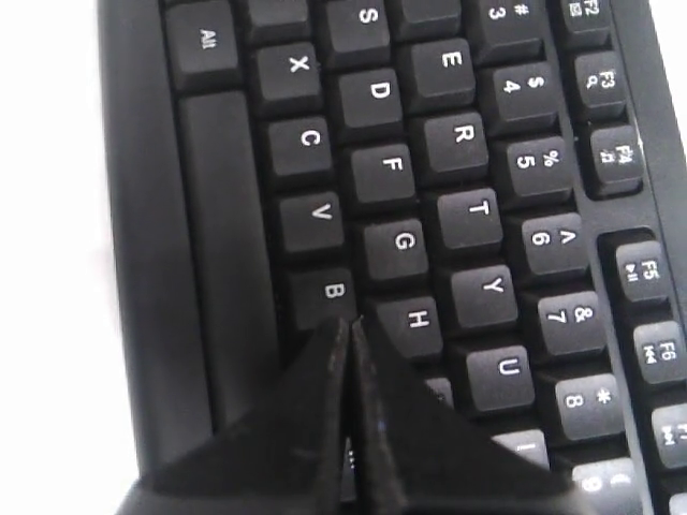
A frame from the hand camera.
lateral correction for the keyboard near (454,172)	right
fingertip plane to the keyboard	2.6 centimetres
